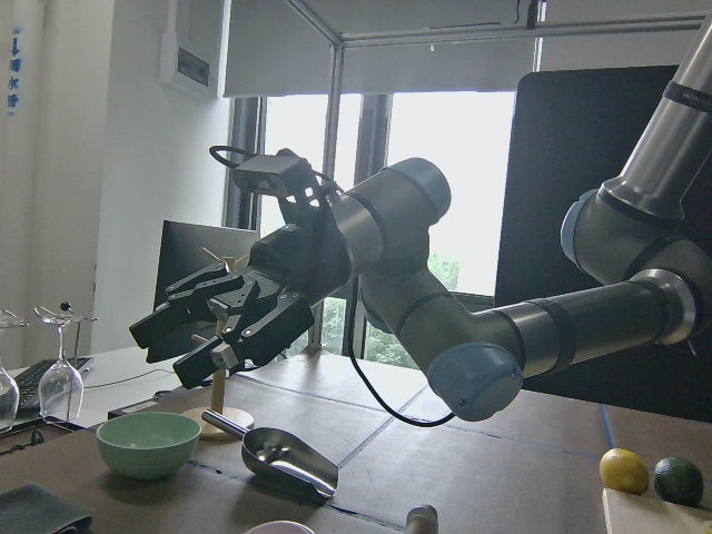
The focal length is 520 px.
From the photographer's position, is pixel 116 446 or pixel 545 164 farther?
pixel 545 164

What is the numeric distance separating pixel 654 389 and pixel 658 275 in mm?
1069

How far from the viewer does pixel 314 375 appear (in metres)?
1.319

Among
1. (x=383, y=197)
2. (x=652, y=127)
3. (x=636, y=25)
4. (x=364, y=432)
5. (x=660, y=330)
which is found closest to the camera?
(x=383, y=197)

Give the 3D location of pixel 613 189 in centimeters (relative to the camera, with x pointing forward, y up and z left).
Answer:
(64.6, 10.0, -32.1)

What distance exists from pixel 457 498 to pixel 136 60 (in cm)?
221.0

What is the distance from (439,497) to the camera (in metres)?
0.721

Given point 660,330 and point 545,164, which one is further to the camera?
point 545,164

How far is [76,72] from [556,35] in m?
1.805

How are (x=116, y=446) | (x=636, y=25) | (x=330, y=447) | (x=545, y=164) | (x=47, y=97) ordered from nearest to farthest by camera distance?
(x=116, y=446), (x=330, y=447), (x=636, y=25), (x=545, y=164), (x=47, y=97)

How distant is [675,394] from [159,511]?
4.569ft

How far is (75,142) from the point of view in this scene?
6.792 ft

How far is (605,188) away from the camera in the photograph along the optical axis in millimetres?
657

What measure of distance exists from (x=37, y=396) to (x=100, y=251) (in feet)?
3.861

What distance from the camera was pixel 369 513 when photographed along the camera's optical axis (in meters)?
0.666

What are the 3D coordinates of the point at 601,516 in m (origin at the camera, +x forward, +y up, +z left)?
(0.696, -0.333, -0.330)

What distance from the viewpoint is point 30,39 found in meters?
2.003

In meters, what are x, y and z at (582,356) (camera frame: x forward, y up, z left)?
(0.516, -0.086, -0.225)

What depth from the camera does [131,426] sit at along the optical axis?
76.2cm

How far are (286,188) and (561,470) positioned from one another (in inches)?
26.97

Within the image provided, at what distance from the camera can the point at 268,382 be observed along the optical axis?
123.1cm

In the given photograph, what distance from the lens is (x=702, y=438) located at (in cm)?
103.1

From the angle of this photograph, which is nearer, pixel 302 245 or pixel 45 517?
pixel 302 245
